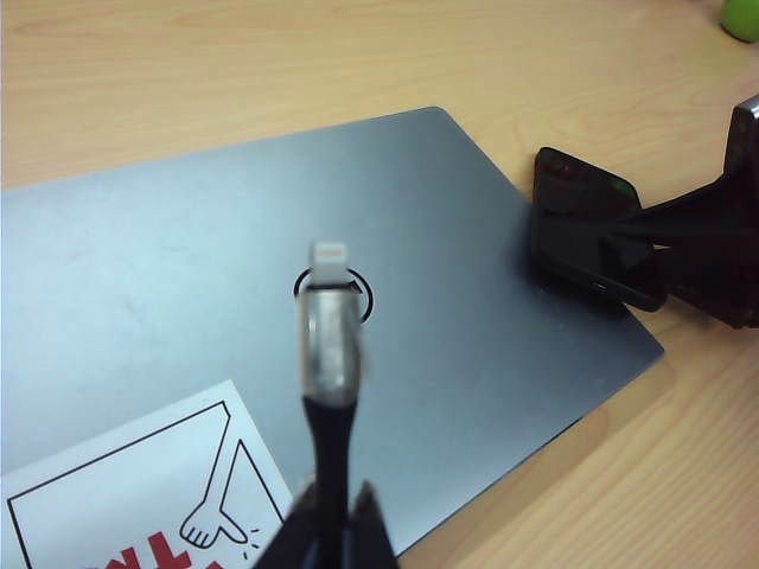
Which is nearer the gripper, the silver laptop seen at (151, 273) or the phone seen at (578, 196)?
=> My pick is the silver laptop.
